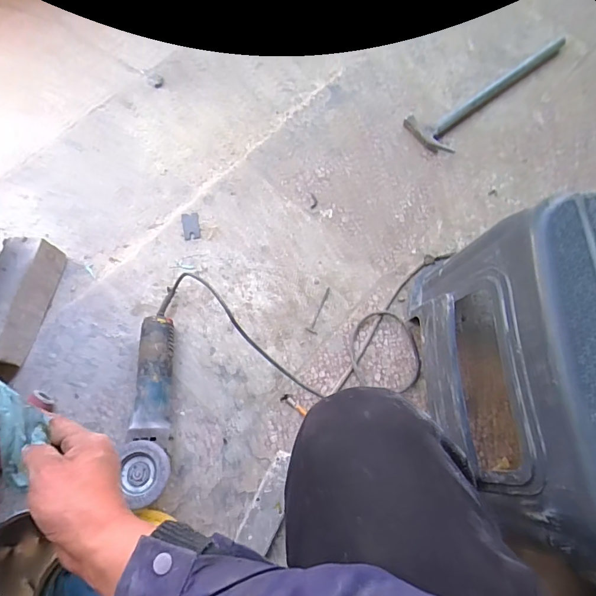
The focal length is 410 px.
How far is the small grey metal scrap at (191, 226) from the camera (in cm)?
80.6
